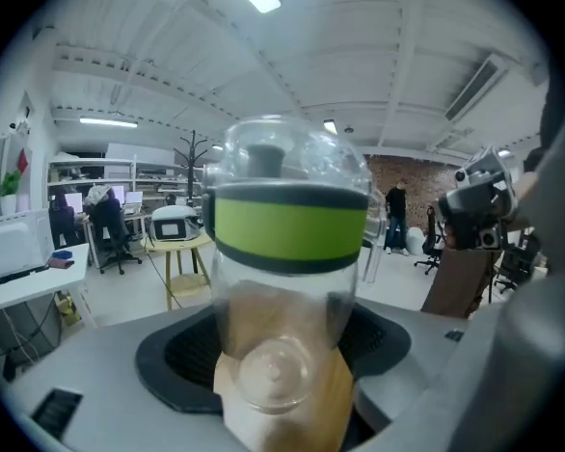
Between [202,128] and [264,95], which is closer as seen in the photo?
[264,95]

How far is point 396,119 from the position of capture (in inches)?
85.23

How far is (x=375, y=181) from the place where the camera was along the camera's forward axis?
365.1 cm

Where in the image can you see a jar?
[286,274]

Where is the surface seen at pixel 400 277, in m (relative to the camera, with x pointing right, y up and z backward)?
(1.924, -0.816, -1.921)

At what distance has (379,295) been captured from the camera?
60.34 inches

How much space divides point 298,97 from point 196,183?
3.463m

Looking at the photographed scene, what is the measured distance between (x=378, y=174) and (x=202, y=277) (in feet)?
15.147

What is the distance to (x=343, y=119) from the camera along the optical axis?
8.708 ft

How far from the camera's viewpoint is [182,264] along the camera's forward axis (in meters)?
1.936

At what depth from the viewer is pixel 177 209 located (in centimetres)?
87.1

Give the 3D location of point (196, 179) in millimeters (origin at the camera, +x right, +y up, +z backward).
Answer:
(-2601, 1421, -3915)

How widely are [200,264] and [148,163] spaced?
3.485m

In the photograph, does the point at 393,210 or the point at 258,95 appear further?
the point at 393,210

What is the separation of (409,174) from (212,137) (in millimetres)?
5848

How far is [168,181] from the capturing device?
2.999 meters

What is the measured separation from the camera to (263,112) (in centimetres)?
266.4

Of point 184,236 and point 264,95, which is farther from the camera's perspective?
point 264,95
